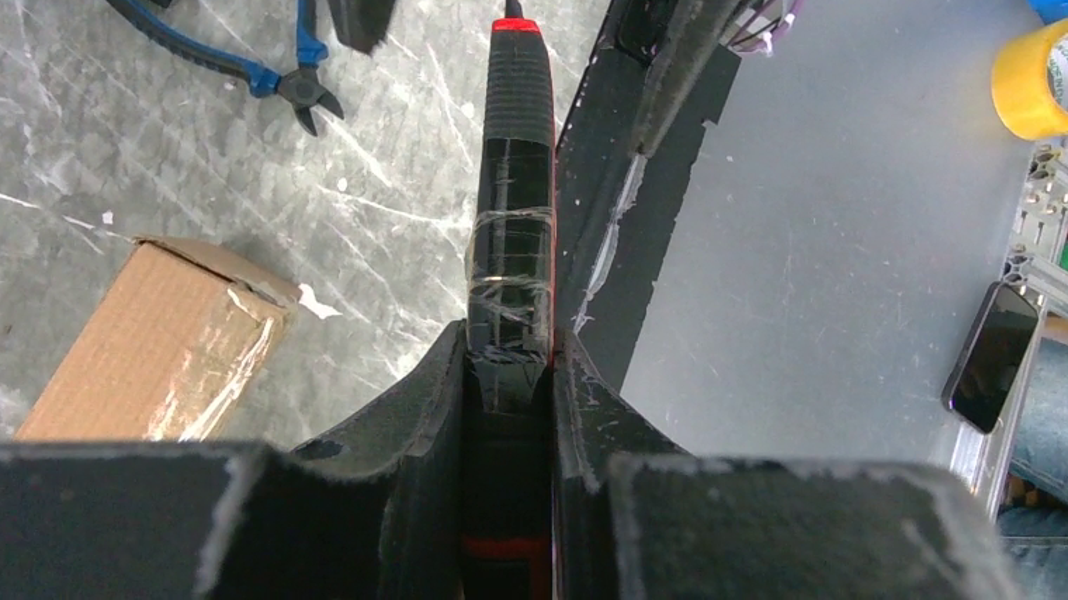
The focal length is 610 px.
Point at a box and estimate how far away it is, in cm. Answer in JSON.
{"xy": [183, 332], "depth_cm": 22.5}
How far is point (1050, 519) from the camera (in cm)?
79.4
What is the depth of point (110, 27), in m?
0.376
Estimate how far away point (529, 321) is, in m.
0.119
